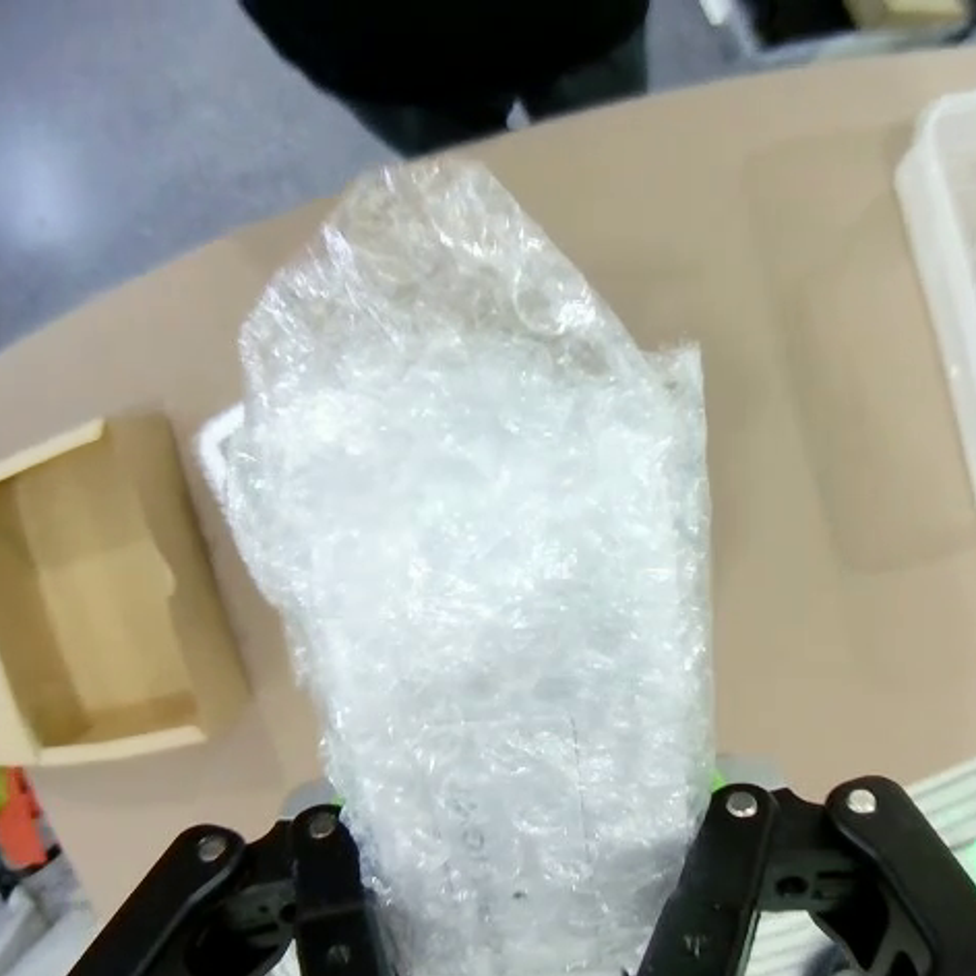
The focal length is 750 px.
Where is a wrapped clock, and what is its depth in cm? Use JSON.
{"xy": [480, 561], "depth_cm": 8.9}
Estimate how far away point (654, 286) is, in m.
0.522
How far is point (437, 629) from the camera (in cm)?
9.0
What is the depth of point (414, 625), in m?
0.090
